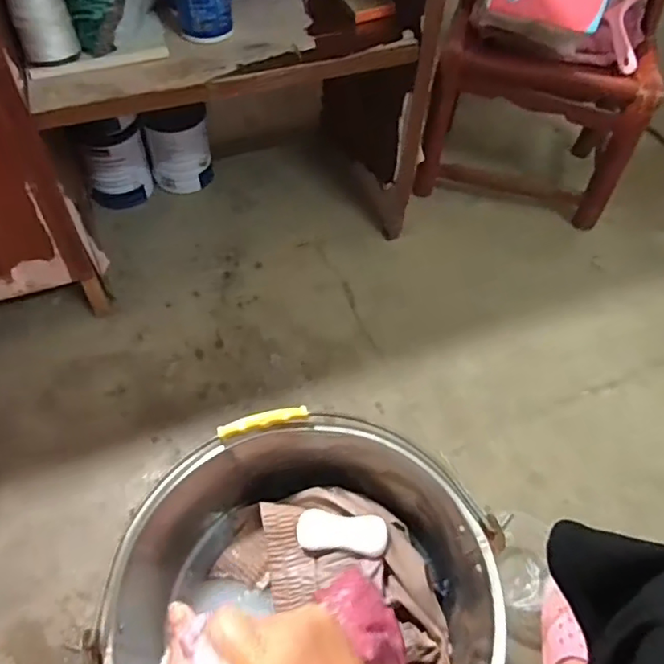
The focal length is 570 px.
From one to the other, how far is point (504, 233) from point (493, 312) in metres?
0.172

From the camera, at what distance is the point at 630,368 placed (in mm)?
959

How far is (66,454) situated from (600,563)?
0.744m

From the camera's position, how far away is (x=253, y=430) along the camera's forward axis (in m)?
0.574

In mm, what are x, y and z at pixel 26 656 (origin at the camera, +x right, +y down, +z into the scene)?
(-381, 405, 721)

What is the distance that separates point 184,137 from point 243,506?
0.789 m

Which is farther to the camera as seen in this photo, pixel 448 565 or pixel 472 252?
pixel 472 252

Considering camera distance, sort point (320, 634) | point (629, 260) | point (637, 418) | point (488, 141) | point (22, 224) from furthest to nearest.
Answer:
point (488, 141)
point (629, 260)
point (637, 418)
point (22, 224)
point (320, 634)

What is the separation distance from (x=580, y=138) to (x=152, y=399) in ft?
3.420

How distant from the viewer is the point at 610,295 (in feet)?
3.498

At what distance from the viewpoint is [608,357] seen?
0.978m

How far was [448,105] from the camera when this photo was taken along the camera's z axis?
104.9 centimetres

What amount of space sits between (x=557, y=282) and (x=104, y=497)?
871 millimetres

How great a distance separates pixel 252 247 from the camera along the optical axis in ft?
3.665

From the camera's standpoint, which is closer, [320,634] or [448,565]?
[320,634]

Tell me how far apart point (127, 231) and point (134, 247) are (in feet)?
0.160

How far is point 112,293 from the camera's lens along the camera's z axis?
40.86 inches

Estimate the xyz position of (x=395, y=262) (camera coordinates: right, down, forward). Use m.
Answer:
(0.123, -0.136, 1.109)

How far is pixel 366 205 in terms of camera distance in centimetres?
114.1

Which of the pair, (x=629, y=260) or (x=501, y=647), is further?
(x=629, y=260)

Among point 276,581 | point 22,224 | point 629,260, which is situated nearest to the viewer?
point 276,581

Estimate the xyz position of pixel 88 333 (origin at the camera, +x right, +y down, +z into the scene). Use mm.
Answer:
(-422, 2, 985)

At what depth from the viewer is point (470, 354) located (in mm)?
1003
